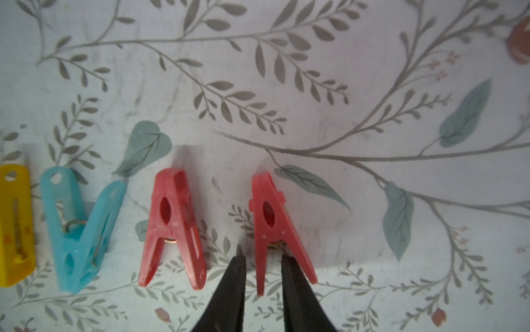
(1) Which direction, right or left, would the teal clothespin near <80, 235> need to go to end up on the other side of the red clothespin near <273, 224> as seen by the camera?
Solution: right
(2) Which piece, right or left, would the teal clothespin near <80, 235> land in if the picture were sliced top to bottom at a point between the red clothespin near <273, 224> and the teal clothespin near <80, 235>?
Solution: left
